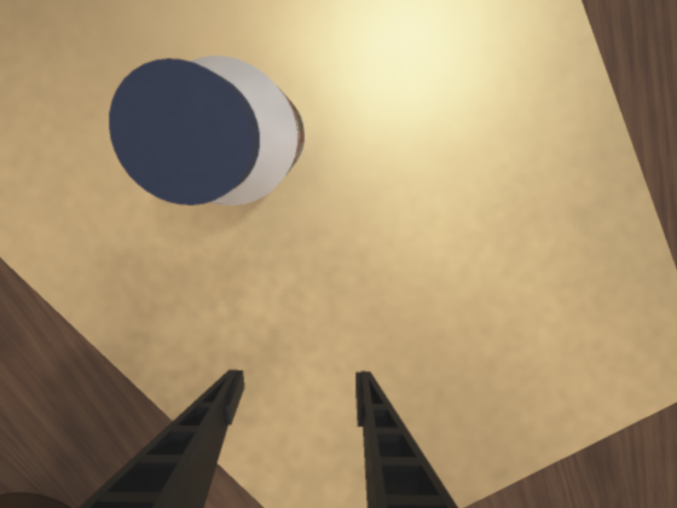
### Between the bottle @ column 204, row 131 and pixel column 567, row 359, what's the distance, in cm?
27.6 centimetres

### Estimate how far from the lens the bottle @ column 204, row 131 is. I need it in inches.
3.2 inches

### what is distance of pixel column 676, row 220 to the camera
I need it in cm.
23.0 centimetres

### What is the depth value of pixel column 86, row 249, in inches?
8.6 inches

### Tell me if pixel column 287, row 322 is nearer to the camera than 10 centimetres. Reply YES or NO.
NO

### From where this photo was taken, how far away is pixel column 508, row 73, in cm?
20.0 centimetres

